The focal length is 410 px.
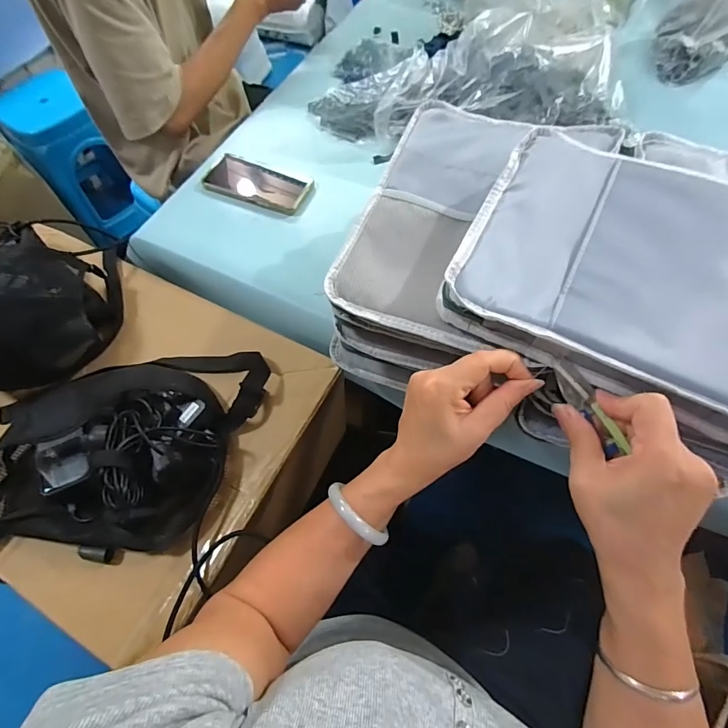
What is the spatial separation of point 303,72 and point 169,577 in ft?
2.842

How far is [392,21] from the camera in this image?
35.01 inches

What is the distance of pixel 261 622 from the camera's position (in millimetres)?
309

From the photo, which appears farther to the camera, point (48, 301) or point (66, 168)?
point (66, 168)

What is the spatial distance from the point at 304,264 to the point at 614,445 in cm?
44.5

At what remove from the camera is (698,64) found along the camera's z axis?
0.765 meters

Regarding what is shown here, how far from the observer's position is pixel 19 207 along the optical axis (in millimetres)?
1060

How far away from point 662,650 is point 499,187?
1.207ft

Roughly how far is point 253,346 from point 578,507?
16.32 inches

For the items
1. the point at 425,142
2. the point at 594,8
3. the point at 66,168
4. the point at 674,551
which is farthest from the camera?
the point at 66,168

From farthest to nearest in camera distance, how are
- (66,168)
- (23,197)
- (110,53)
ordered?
1. (66,168)
2. (23,197)
3. (110,53)

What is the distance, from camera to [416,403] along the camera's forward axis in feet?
1.035

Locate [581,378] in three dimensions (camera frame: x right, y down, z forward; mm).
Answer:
(162, 12, 319)

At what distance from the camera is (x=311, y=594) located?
1.076ft

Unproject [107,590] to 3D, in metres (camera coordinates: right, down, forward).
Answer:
(-0.268, 0.237, 0.403)

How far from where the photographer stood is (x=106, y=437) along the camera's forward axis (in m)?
0.421

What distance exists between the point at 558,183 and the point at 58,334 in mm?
592

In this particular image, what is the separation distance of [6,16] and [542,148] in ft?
5.325

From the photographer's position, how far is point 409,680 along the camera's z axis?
0.255 meters

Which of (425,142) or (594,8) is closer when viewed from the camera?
(425,142)

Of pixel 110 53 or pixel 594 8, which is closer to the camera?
pixel 110 53

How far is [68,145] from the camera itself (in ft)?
4.124

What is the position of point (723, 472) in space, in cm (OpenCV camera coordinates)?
(32.0, 9.8, 38.4)
